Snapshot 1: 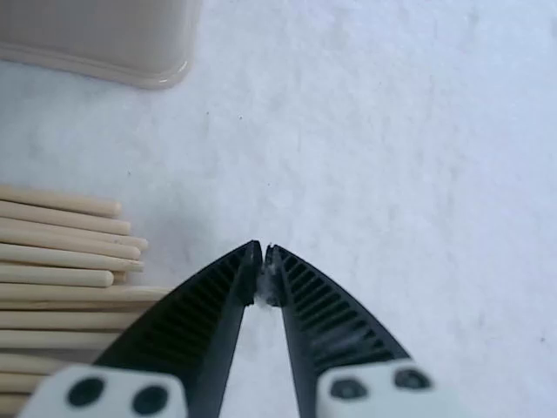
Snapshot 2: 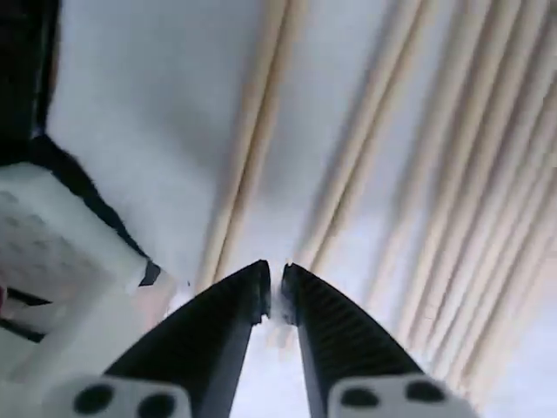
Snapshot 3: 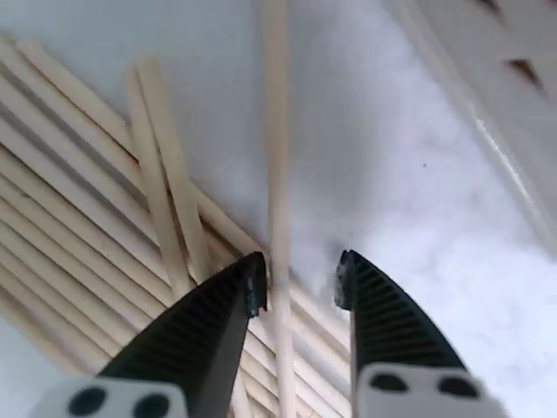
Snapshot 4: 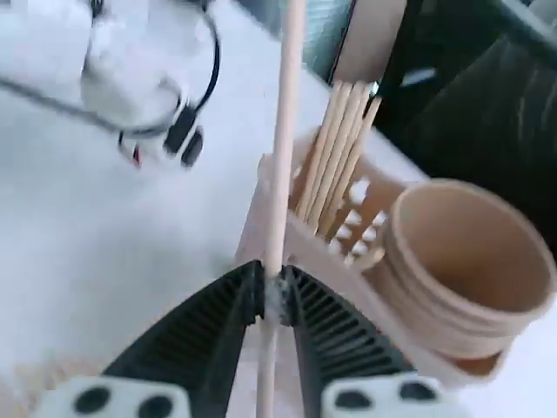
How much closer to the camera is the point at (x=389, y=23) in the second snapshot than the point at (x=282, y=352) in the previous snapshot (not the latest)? 32 mm
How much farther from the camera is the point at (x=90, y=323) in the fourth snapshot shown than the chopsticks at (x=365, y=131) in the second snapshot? 173 mm
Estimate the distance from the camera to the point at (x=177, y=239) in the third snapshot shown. 148 mm
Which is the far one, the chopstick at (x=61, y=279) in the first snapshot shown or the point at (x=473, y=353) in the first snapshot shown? The point at (x=473, y=353) in the first snapshot shown
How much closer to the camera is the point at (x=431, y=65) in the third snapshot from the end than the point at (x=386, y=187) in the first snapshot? 79 mm
